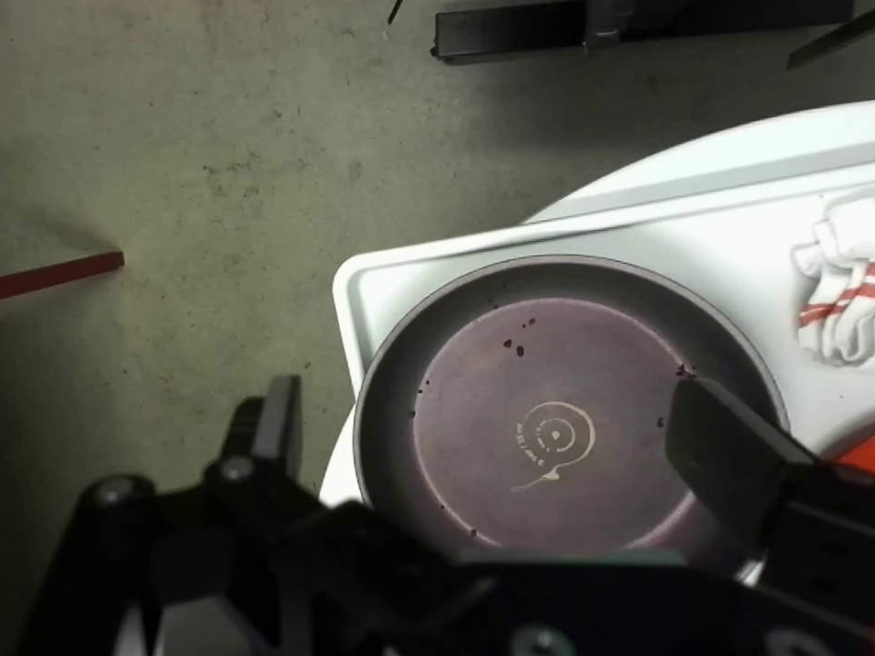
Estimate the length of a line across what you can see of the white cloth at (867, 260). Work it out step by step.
Real size ≈ 12.7 cm
Endpoints: (867, 189), (867, 370)
Apparent size = 370 - 189 = 181 px
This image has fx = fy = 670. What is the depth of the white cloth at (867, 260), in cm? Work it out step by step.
Depth = focal length · real size / apparent size = 670 · 12.7 / 181 = 47.0 cm
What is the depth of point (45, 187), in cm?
157.6
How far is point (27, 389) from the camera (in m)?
1.73
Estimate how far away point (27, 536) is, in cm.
184.5
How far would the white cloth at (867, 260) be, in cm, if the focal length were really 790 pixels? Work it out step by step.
Depth = focal length · real size / apparent size = 790 · 12.7 / 181 = 55.4 cm
